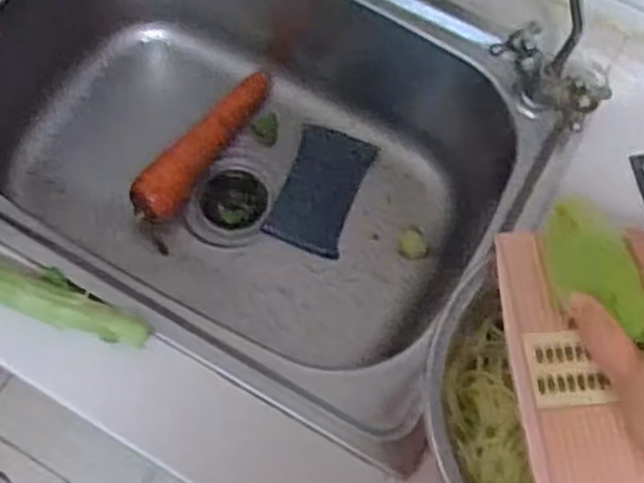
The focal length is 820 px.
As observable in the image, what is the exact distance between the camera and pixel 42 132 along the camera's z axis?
924mm

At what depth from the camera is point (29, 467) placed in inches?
52.88

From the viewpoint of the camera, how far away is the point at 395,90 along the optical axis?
91.8cm

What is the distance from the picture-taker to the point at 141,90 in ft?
3.243

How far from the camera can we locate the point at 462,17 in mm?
776

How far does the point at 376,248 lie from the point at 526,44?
0.272 meters

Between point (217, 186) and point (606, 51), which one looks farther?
point (217, 186)

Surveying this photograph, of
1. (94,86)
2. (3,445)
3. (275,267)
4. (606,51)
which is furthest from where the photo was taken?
(3,445)

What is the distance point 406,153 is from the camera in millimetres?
913

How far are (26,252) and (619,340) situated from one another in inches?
17.17

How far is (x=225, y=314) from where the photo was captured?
838mm

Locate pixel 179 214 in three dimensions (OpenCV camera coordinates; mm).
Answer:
(-152, -29, 864)

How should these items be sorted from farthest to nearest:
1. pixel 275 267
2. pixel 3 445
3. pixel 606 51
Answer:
pixel 3 445 → pixel 275 267 → pixel 606 51

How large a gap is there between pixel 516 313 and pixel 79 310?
1.052 feet

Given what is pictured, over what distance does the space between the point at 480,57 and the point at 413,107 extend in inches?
6.21

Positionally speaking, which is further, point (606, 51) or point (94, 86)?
point (94, 86)

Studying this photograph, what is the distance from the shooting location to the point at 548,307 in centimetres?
55.0

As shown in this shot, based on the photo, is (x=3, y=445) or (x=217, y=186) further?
(x=3, y=445)

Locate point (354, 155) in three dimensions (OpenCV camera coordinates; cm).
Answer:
(3.7, -9.7, 92.3)

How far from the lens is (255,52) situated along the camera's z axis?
944mm

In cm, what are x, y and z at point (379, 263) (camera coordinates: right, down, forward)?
(6.0, 2.3, 87.9)

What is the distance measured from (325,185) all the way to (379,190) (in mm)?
59

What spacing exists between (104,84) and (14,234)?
368mm
